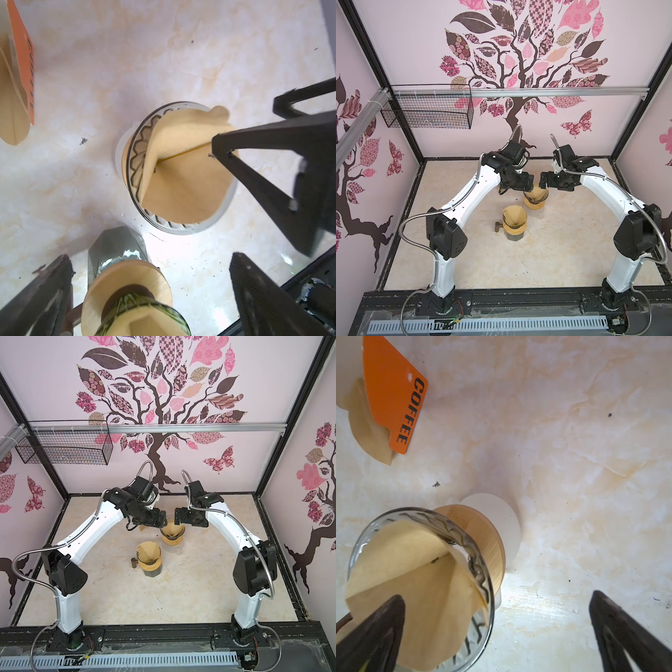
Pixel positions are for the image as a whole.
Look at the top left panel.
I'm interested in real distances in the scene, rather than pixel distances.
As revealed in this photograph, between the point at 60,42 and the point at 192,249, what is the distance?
15.11 inches

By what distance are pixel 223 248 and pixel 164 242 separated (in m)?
0.122

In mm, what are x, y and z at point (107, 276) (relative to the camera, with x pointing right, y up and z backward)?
(-64, -105, -195)

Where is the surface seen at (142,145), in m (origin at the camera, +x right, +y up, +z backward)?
(-0.022, 0.018, -0.155)

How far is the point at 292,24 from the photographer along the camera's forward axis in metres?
0.410

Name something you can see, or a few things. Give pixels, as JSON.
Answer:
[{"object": "coffee filter", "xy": [183, 186]}]

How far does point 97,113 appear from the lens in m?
0.279

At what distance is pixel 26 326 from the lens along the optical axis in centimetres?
6.1

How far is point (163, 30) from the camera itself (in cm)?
31.0

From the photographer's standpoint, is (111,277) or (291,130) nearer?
(291,130)

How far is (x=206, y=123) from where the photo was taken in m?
0.170

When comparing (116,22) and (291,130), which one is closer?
(291,130)

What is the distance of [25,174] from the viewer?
249mm

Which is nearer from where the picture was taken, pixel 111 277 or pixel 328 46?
pixel 111 277

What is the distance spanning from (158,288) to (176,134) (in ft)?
0.532

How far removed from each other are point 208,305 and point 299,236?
34.3 cm

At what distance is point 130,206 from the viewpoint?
1.008 feet

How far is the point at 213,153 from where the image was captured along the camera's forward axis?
0.145 m
